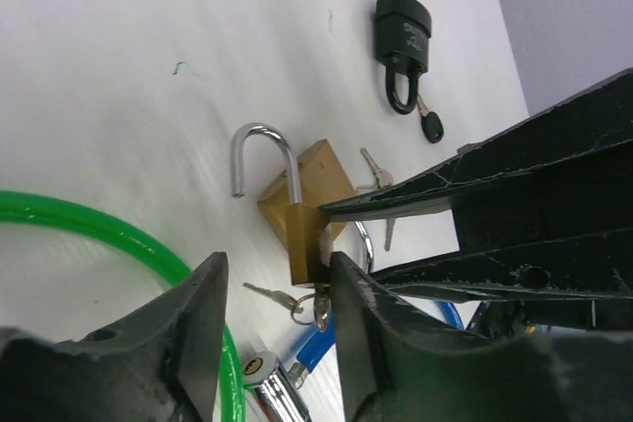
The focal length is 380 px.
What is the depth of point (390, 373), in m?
0.06
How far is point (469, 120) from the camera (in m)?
0.41
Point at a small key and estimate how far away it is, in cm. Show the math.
Location: (432, 125)
Edges: (424, 102), (437, 142)
Apparent size = sqrt((437 - 424)**2 + (142 - 102)**2) = 42 px
Real size ~ 3.9 cm
Distance from the camera = focal length * real size / apparent size = 380 * 3.9 / 42 = 35.3 cm
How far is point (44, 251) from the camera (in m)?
0.15
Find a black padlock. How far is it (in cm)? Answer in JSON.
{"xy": [403, 17], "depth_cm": 29.2}
